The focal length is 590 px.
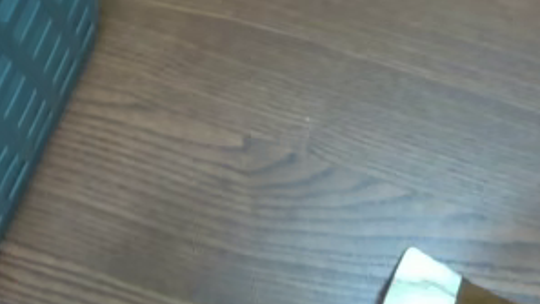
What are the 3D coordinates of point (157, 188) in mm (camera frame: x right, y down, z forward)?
(-79, 25, 430)

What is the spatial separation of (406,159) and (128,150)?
0.670 ft

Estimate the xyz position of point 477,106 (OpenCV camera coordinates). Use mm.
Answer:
(161, -35, 447)

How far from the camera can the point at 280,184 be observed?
1.415 ft

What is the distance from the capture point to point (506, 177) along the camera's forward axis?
0.434 meters

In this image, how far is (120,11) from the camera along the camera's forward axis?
1.522 ft

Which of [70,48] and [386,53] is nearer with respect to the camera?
[70,48]

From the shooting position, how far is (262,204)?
1.404 feet

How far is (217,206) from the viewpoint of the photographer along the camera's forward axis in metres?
0.427

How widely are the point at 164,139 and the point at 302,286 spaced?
0.476ft

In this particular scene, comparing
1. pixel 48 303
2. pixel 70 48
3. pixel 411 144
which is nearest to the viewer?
pixel 70 48

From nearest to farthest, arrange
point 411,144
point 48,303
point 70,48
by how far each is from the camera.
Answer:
point 70,48
point 48,303
point 411,144

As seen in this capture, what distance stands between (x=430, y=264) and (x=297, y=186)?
0.109m

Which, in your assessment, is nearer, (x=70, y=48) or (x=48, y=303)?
(x=70, y=48)

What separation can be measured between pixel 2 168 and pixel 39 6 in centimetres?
9.6

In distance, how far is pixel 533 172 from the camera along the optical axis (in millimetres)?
435

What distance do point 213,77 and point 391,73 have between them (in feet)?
0.451

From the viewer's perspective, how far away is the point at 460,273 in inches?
16.41

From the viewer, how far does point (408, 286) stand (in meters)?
0.404

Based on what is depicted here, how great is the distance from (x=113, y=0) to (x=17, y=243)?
0.193m

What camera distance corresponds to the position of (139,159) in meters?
0.435

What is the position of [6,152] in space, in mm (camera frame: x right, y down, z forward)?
(-149, -1, 345)

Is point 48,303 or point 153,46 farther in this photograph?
point 153,46
